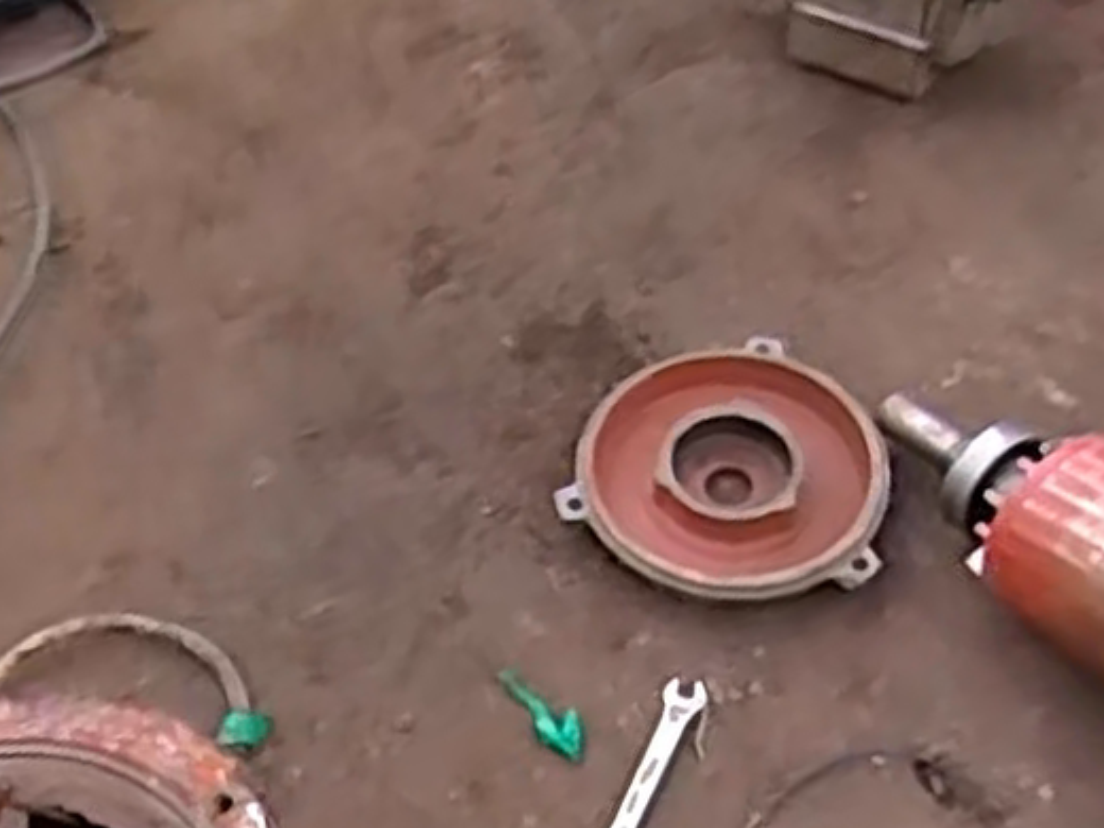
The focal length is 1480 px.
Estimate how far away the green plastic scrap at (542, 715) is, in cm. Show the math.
Opposite edges: (499, 681), (585, 732)
Physical size ≈ 5.7 cm
Size in pixels = sqrt((585 - 499)^2 + (732 - 681)^2) = 100 px
Depth = focal length * physical size / size in pixels = 1480 * 5.7 / 100 = 84.4 cm
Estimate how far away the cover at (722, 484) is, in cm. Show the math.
Opposite edges: (555, 491), (892, 488)
Physical size ≈ 20.7 cm
Size in pixels = sqrt((892 - 555)^2 + (491 - 488)^2) = 337 px
Depth = focal length * physical size / size in pixels = 1480 * 20.7 / 337 = 90.9 cm
